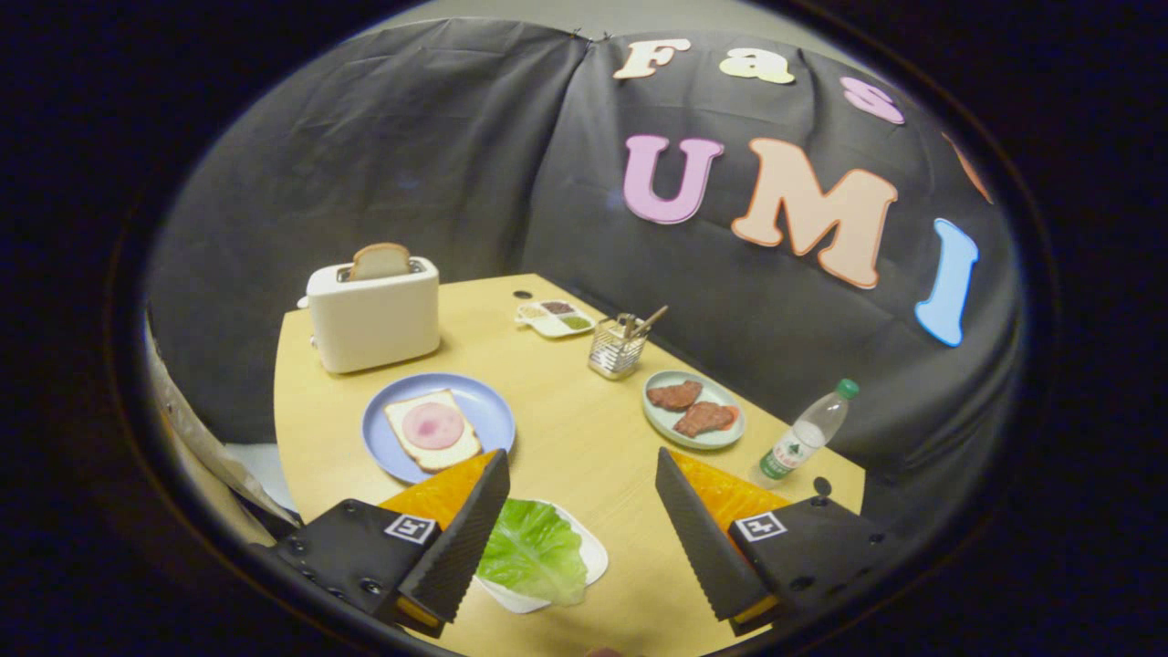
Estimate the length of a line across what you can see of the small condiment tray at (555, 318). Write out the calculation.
Real size ≈ 19.3 cm
Opposite edges: (516, 318), (593, 318)
Apparent size = 593 - 516 = 77 px
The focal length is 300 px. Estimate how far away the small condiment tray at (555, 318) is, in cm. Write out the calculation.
Distance = focal length × real size / apparent size = 300 × 19.3 / 77 = 75.2 cm
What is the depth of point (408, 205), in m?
0.72
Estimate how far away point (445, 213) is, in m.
0.82
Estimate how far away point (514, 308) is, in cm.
74.6
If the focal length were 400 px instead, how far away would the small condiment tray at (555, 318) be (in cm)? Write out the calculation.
Distance = focal length × real size / apparent size = 400 × 19.3 / 77 = 100.3 cm
